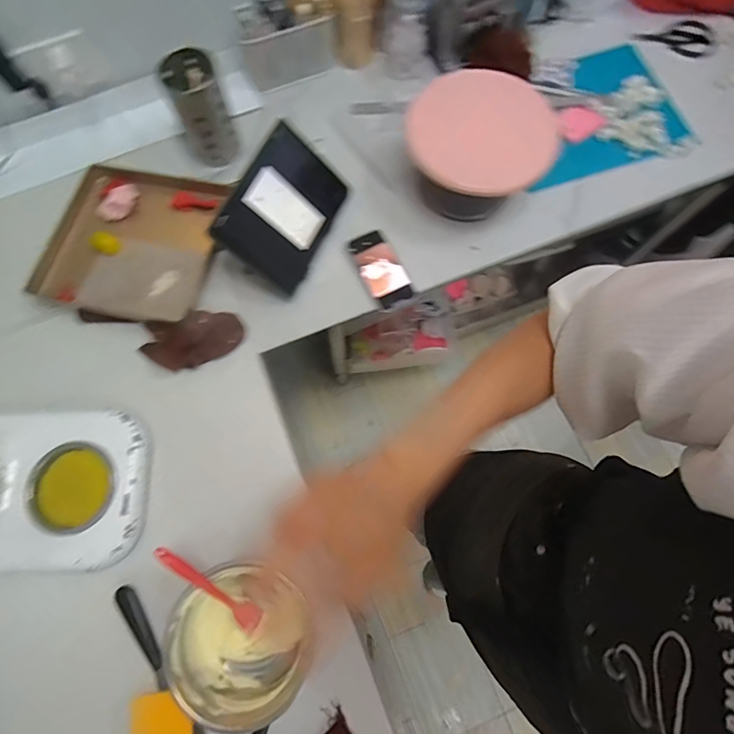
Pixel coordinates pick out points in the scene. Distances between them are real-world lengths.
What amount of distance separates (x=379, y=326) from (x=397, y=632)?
0.90m

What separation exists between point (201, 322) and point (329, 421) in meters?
0.80

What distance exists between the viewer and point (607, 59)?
89.0cm

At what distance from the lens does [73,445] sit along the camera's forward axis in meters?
0.62

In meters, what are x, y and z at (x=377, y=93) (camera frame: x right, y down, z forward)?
(0.020, -0.550, 0.871)

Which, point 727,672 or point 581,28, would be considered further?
point 581,28

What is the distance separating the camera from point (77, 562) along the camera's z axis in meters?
0.60

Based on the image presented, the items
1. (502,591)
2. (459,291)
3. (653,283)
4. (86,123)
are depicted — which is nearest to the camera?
(653,283)

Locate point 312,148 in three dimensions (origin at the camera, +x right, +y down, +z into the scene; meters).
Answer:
(-0.097, -0.383, 0.753)

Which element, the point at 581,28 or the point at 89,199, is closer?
the point at 89,199

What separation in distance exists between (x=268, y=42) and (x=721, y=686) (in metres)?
1.04

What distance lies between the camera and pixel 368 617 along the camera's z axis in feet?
4.21

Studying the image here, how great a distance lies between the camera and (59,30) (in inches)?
27.33

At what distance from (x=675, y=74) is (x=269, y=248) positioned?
2.890ft

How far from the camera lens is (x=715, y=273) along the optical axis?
277 millimetres

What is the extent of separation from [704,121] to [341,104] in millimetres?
718

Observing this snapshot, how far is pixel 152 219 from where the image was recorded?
2.535ft

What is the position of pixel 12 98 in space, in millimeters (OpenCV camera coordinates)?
(-615, -466, 727)

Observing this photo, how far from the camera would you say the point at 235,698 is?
1.847 feet

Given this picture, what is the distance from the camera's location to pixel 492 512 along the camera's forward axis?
0.54 meters

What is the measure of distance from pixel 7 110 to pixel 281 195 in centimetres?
51.5

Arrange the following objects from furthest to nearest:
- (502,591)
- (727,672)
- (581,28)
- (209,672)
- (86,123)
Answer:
(581,28) > (86,123) > (209,672) > (502,591) > (727,672)

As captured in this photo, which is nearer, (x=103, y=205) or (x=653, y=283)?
(x=653, y=283)
